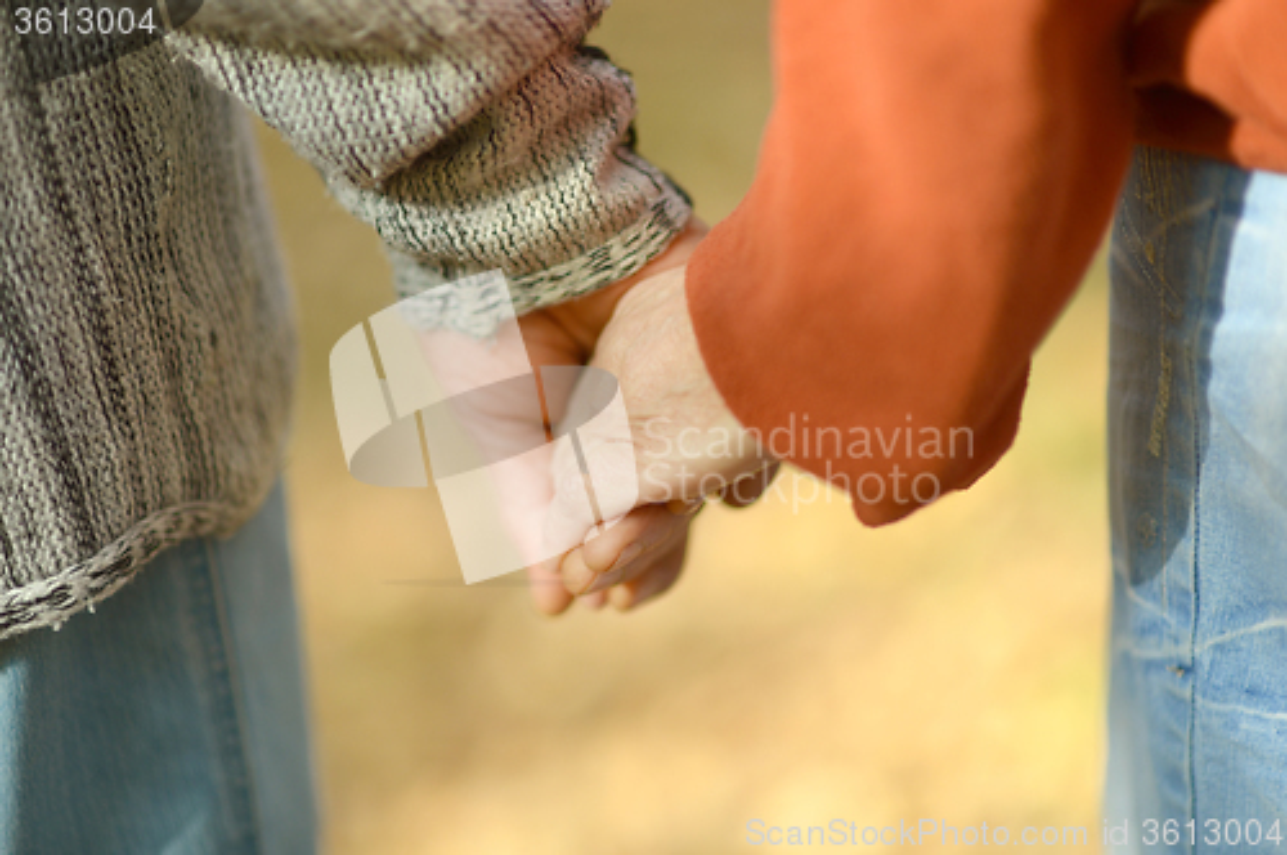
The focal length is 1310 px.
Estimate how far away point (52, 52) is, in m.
0.397
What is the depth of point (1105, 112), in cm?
35.7
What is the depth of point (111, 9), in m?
0.406
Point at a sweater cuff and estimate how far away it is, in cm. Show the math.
Pixel: (546, 284)
Opposite edges: (410, 315), (691, 217)
Size in the image = √((691 − 410)² + (315 − 217)²) = 298 px
Actual size ≈ 10.5 cm
Depth = focal length × actual size / size in the image = 1310 × 10.5 / 298 = 46.2 cm
